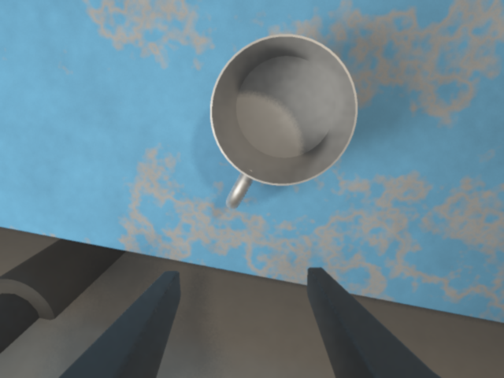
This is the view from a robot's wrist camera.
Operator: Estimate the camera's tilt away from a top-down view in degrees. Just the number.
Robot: 19
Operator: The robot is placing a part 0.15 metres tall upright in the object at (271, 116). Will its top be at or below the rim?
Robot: No.
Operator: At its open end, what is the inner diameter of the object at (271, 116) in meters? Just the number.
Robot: 0.08
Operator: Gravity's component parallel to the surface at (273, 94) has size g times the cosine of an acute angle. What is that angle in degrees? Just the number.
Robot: 90
